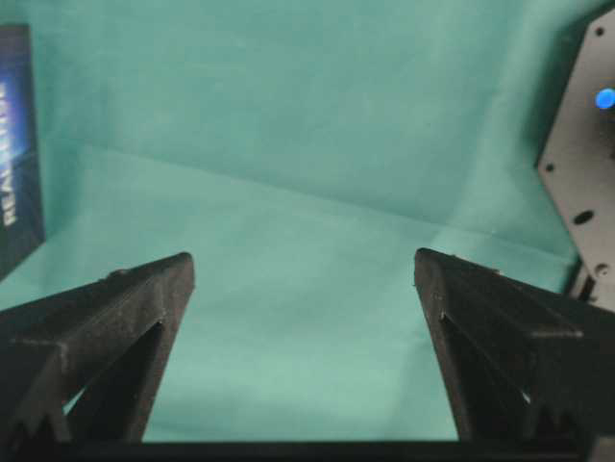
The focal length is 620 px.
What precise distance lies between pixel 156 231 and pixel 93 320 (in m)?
0.323

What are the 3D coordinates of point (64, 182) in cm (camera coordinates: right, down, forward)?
(-15.7, -3.8, 41.0)

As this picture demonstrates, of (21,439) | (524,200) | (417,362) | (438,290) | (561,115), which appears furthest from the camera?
(417,362)

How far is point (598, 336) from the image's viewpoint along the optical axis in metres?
0.091

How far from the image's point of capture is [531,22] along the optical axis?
1.188 ft

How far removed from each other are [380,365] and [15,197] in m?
0.265

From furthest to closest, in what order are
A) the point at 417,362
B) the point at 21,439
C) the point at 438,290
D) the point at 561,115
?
the point at 417,362 > the point at 561,115 > the point at 438,290 > the point at 21,439

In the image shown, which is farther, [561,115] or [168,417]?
[168,417]

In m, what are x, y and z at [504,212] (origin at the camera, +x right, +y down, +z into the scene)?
(0.129, -0.018, 0.402)

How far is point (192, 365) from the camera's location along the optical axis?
17.92 inches

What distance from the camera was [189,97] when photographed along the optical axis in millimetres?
387

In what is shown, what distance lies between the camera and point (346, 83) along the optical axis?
1.247 feet

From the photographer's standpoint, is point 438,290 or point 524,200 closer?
point 438,290

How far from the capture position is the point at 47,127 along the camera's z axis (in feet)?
1.304

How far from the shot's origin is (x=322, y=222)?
0.412 meters

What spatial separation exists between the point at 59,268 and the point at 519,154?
316mm

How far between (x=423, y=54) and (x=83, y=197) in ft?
0.776

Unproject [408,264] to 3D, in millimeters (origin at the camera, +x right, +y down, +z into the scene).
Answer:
(70, 16, 418)

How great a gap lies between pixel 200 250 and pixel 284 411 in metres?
0.139

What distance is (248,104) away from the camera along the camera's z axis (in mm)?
387

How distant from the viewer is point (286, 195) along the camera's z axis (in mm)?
407

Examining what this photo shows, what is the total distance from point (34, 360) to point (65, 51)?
340mm

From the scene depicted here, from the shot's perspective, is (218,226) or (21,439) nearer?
(21,439)
